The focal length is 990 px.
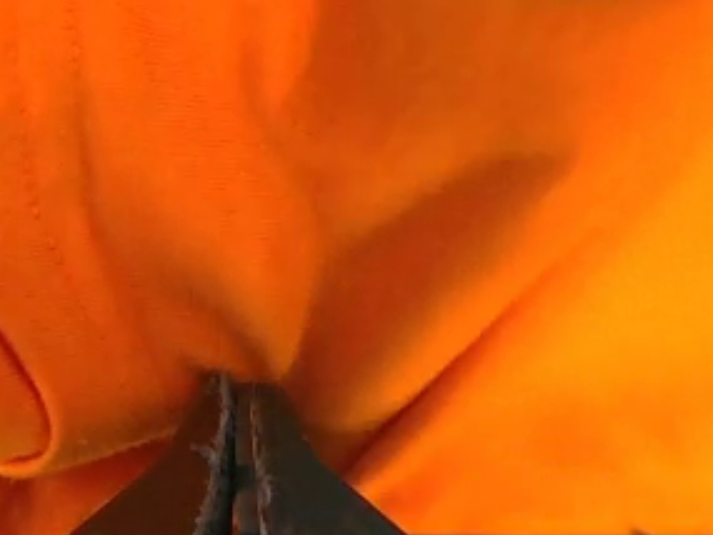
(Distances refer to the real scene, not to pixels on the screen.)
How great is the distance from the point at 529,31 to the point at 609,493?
7.8 cm

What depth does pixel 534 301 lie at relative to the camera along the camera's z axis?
5.64 inches

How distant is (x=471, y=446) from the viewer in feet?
0.502

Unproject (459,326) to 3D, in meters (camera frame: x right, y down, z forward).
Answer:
(0.014, 0.008, 0.138)

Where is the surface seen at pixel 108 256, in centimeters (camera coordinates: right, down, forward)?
(-3.3, -0.2, 13.0)

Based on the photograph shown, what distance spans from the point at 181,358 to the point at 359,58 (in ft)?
0.158

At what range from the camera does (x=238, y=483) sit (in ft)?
0.351

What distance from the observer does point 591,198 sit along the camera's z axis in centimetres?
13.5

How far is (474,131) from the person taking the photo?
0.132 metres

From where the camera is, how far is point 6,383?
0.420 feet

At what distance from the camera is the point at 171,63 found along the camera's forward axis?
0.123 m

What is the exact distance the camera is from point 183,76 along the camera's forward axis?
0.405ft

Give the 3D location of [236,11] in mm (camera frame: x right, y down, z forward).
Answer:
(-15, -32, 123)

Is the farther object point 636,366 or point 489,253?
point 636,366

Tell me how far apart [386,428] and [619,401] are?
0.038 metres

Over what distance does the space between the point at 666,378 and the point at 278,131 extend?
7.4 cm

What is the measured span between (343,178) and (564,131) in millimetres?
29

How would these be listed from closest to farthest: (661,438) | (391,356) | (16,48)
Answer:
(16,48) < (391,356) < (661,438)

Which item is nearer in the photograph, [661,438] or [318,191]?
[318,191]

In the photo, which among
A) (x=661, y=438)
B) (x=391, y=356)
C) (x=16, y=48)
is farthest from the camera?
(x=661, y=438)

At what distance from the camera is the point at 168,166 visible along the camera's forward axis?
0.413 feet

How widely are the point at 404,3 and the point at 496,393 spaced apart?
0.194 feet

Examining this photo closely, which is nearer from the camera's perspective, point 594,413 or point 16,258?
point 16,258
